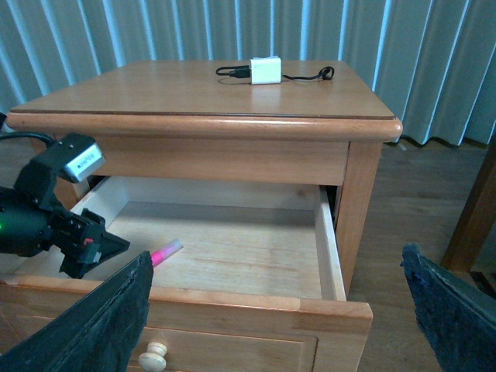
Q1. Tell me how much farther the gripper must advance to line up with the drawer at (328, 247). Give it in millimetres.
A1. about 197 mm

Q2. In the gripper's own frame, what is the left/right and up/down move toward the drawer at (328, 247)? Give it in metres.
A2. right 0.083 m; down 0.164 m

